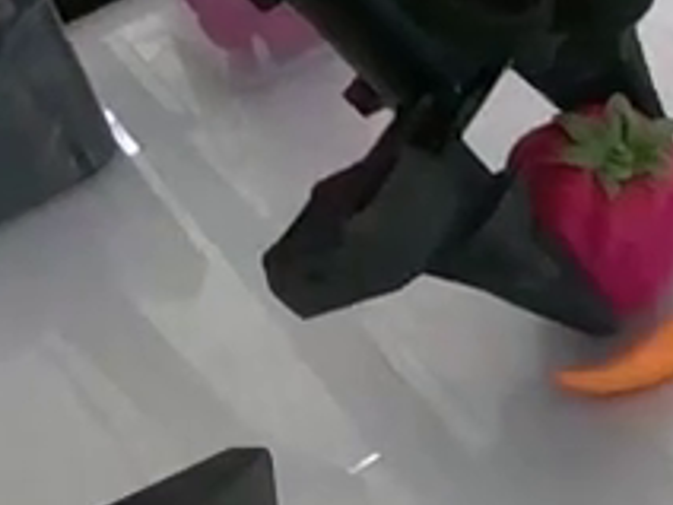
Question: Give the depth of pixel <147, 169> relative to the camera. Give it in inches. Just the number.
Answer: 20.1

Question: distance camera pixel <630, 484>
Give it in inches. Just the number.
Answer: 11.5

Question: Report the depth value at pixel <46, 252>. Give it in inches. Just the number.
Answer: 19.0

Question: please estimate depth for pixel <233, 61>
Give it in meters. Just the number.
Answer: 0.543

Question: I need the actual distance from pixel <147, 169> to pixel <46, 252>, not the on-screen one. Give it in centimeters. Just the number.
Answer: 6.1

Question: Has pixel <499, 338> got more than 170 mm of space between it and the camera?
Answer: Yes

